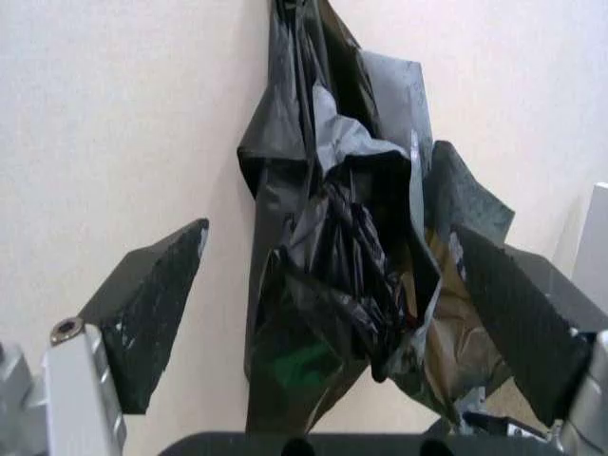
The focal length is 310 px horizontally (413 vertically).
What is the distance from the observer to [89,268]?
312mm

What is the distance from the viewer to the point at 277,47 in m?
0.32

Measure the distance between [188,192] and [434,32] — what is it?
399 millimetres

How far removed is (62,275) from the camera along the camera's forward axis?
0.30 meters

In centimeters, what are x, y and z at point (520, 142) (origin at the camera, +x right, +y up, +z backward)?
(46.3, 13.9, -64.8)

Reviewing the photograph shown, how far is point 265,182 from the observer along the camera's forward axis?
13.13 inches

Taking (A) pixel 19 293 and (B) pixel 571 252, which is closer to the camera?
(A) pixel 19 293

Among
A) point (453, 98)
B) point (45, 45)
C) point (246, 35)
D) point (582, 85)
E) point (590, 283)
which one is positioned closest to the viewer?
point (45, 45)

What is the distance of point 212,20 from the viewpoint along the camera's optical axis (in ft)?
1.01

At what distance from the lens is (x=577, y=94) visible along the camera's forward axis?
70.7 centimetres

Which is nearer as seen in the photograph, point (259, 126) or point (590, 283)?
point (259, 126)

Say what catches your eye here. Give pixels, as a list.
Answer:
- bag (347, 256)

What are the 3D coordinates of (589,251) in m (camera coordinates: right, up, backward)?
(0.801, -0.044, -0.852)

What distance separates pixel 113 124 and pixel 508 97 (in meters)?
0.66

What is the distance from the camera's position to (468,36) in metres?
0.50

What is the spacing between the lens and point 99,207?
30.2 cm

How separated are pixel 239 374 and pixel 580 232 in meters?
0.98

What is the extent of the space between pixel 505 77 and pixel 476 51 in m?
0.10
